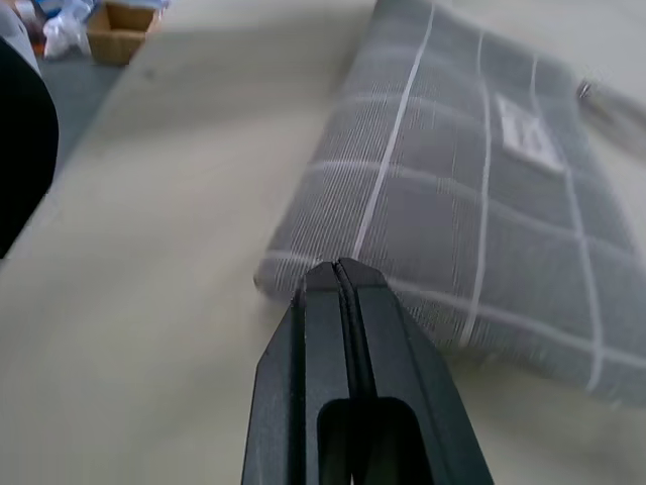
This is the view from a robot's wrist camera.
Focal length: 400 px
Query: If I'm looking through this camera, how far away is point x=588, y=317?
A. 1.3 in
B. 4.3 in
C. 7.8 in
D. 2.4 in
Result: B.
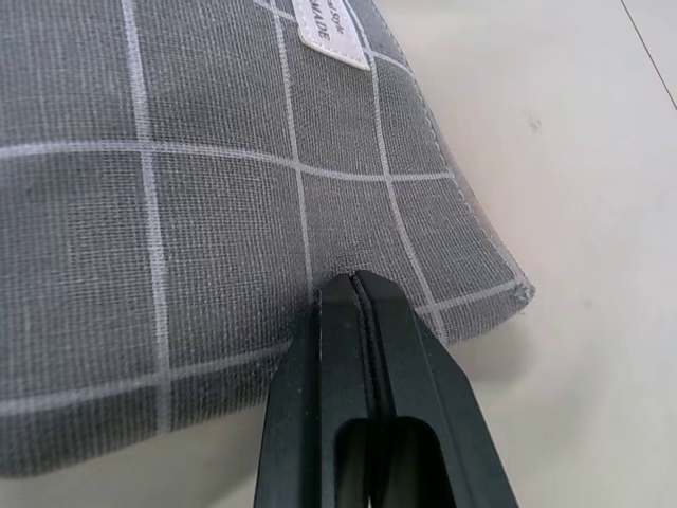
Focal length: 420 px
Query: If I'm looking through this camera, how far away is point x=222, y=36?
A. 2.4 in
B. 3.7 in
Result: B.
